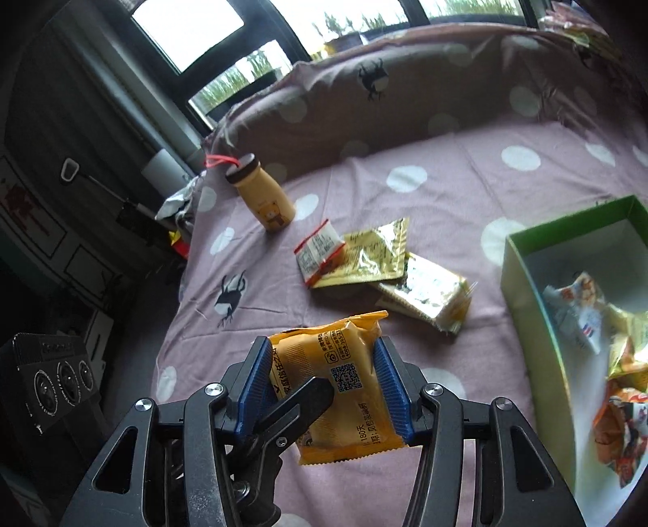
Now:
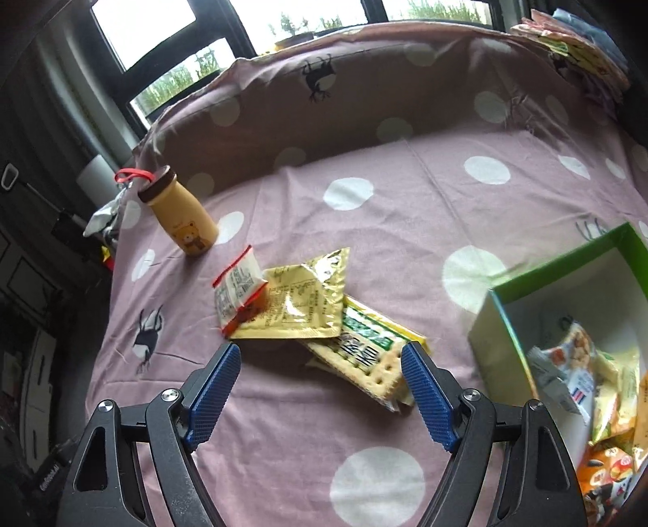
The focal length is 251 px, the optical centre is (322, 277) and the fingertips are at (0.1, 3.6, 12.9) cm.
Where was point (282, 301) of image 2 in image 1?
[357, 257]
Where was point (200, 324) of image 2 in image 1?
[283, 282]
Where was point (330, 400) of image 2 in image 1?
[393, 331]
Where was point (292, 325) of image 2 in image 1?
[366, 272]
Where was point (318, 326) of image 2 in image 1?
[387, 271]
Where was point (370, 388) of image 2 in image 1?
[425, 312]
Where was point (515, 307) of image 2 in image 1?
[534, 259]
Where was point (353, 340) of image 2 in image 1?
[412, 280]
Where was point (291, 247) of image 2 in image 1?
[362, 221]
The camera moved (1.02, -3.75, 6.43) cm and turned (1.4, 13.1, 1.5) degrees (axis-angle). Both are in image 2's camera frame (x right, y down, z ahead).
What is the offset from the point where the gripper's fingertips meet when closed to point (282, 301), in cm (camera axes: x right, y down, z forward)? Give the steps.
In image 1: (357, 257)
Lens distortion: small
Without the rotation = (357, 257) rotated by (-1.4, -13.1, -1.5) degrees = (299, 263)
Disparity in y = 263 − 301 = -38 px
Pixels from centre = 263 − 277 = -14 px
Depth = (focal length × move down − pixels from centre × move ahead) / disparity = (251 × (-3.75) − (-14) × 6.43) / (-38) = (-941.25 − (-90.02)) / (-38) = -851.23 / (-38) = 22.4 cm
Right of the camera = (x − centre x) × depth / focal length = (282 − 322) × 22.4 / 251 = -3.6 cm
Down from the camera = (y − centre y) × depth / focal length = (301 − 277) × 22.4 / 251 = 2.1 cm
From the fingertips = (right, down, depth) − fingertips = (-3.6, 2.1, 22.4) − (0.1, 3.6, 12.9) = (-3.7, -1.5, 9.5) cm
Would the fingertips close on that exact spot? no
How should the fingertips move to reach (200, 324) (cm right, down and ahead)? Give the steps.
In image 1: (283, 282)
Lens distortion: too large to triangulate
Depth by eye ≈ 26.5 cm
Right of the camera ≈ -14.3 cm
Down from the camera ≈ 5.4 cm
From the fingertips = (right, down, depth) − fingertips = (-14.3, 5.4, 26.5) − (0.1, 3.6, 12.9) = (-14.4, 1.8, 13.6) cm
Would the fingertips close on that exact spot? no
